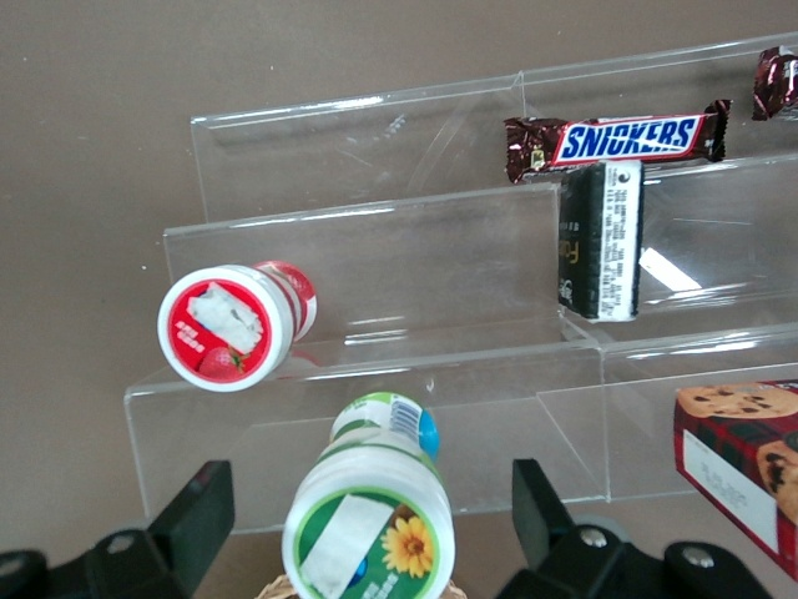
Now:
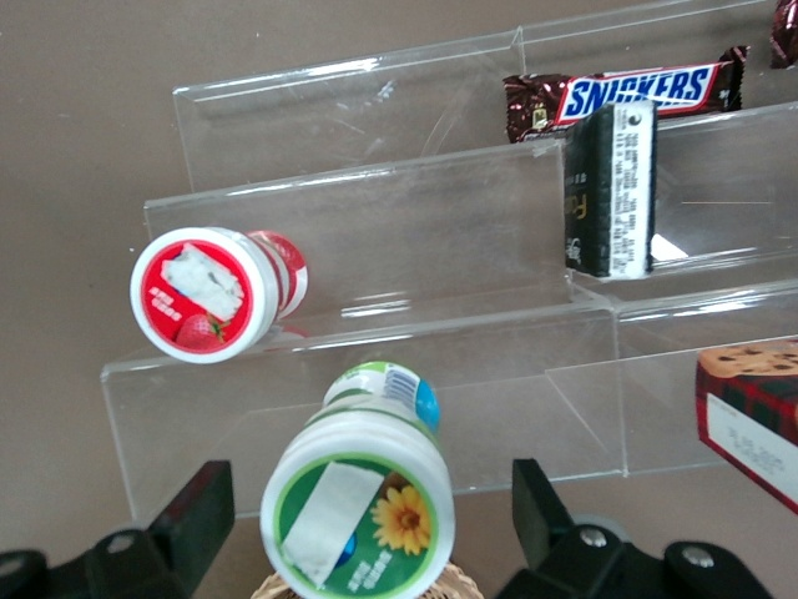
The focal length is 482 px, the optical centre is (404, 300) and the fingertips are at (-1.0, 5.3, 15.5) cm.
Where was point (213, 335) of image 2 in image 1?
[234, 366]
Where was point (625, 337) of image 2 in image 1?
[611, 373]
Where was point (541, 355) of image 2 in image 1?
[534, 389]
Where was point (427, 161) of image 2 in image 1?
[431, 200]
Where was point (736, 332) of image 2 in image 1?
[712, 369]
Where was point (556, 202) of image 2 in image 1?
[551, 242]
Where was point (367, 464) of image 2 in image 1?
[379, 497]
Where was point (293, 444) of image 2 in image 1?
[312, 476]
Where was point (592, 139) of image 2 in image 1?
[585, 193]
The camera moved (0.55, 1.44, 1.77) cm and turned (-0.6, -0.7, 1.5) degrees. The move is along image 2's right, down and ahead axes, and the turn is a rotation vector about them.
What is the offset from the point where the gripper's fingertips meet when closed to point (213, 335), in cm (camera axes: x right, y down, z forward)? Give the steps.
In image 1: (234, 366)
Lens distortion: small
With the camera's turn undone = (234, 366) rotated by (0.6, 0.7, -1.5) degrees = (243, 365)
Shift in x = 243 - 213 = 30 px
Pixels from centre = 243 - 404 = -161 px
Depth = (focal length * move right - pixels from centre * move ahead) / shift = (482 * 0.55 - (-161) * 1.77) / 30 = (265.1 - (-284.97)) / 30 = 550.07 / 30 = 18.3 cm
Right of the camera = (x - centre x) * depth / focal length = (213 - 404) * 18.3 / 482 = -7.3 cm
Down from the camera = (y - centre y) * depth / focal length = (335 - 300) * 18.3 / 482 = 1.3 cm
Offset = (right, down, depth) - fingertips = (-7.3, 1.3, 18.3) - (-1.0, 5.3, 15.5) = (-6.3, -4.0, 2.8) cm
Between the fingers? no
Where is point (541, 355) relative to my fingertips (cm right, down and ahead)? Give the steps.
In image 1: (534, 389)
Lens distortion: small
With the camera's turn undone = (534, 389) rotated by (0.6, 0.7, -1.5) degrees = (542, 381)
Shift in y = 381 - 355 = 26 px
Pixels from centre = 381 - 300 = 81 px
Depth = (focal length * move down - pixels from centre * move ahead) / shift = (482 * 1.44 - 81 * 1.77) / 26 = (694.08 - 143.37) / 26 = 550.71 / 26 = 21.2 cm
Right of the camera = (x - centre x) * depth / focal length = (541 - 404) * 21.2 / 482 = 6.0 cm
Down from the camera = (y - centre y) * depth / focal length = (355 - 300) * 21.2 / 482 = 2.4 cm
Offset = (right, down, depth) - fingertips = (6.0, 2.4, 21.2) - (-1.0, 5.3, 15.5) = (7.0, -2.9, 5.7) cm
Between the fingers? no
